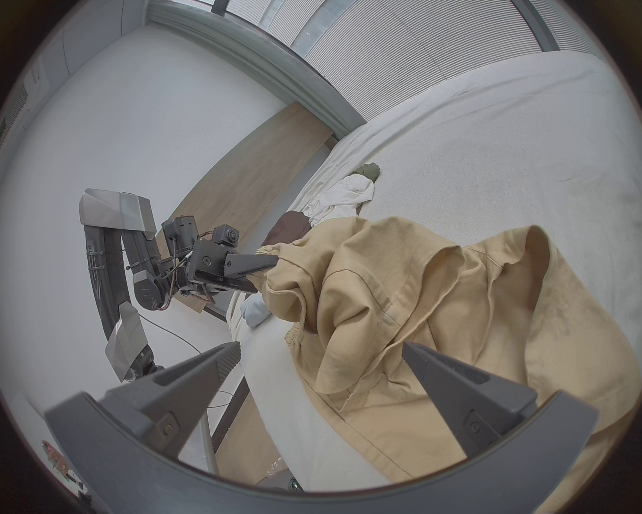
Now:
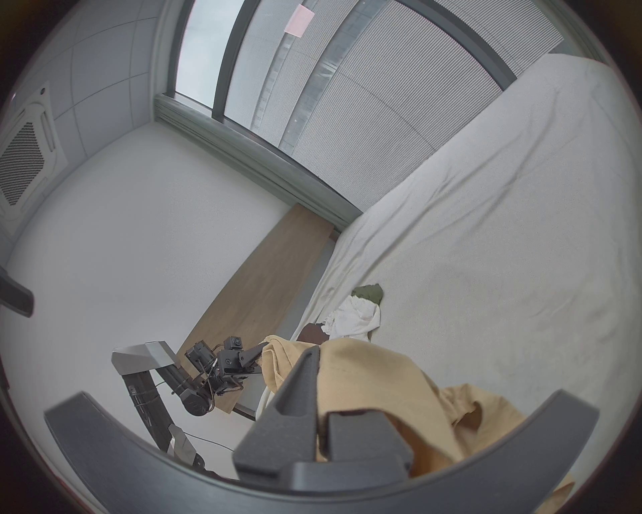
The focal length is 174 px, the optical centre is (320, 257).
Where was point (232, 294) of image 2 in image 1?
[212, 185]
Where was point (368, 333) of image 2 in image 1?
[358, 205]
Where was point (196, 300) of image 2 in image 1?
[172, 191]
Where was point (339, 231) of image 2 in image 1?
[337, 138]
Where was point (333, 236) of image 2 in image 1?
[330, 143]
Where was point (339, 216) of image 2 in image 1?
[341, 121]
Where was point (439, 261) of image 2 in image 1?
[451, 138]
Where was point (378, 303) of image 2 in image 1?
[373, 180]
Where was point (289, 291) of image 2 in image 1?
[274, 188]
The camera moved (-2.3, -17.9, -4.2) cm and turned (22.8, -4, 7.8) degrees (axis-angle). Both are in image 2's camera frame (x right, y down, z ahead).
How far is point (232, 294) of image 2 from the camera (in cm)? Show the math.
Match in image 1: (212, 185)
Lens distortion: too large to triangulate
Estimated depth ~ 93.4 cm
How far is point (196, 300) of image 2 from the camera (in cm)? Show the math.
Match in image 1: (172, 191)
Lens distortion: too large to triangulate
Estimated depth ~ 85.6 cm
